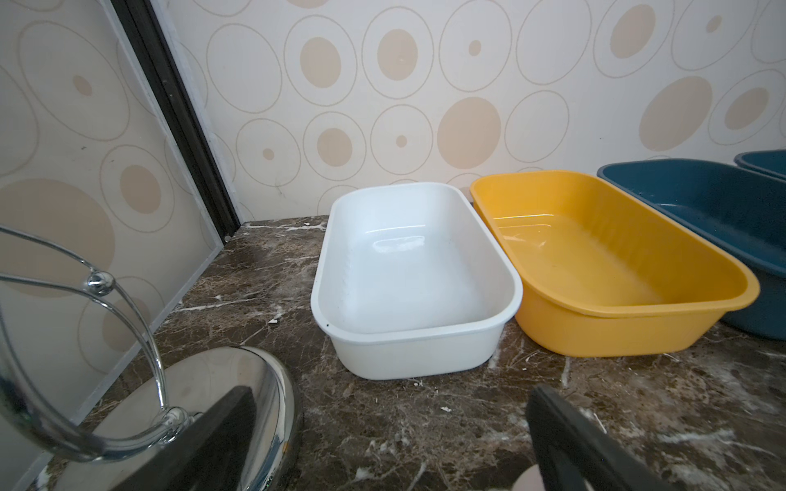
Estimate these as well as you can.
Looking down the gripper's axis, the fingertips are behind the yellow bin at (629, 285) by 0.17 m.
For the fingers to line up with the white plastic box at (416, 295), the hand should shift 0.03 m right.
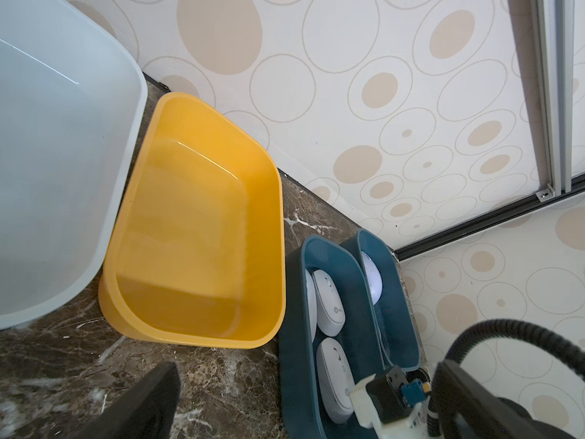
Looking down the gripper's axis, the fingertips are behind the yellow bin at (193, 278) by 0.16 m.
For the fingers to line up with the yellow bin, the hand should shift 0.12 m left.
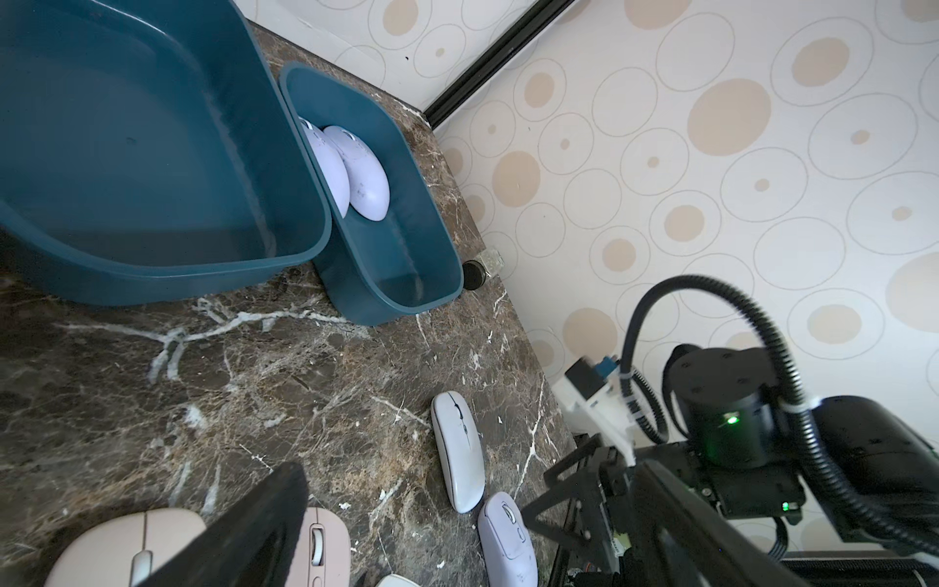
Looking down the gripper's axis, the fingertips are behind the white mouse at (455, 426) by 0.18 m.
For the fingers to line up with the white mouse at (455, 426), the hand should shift 0.01 m left.
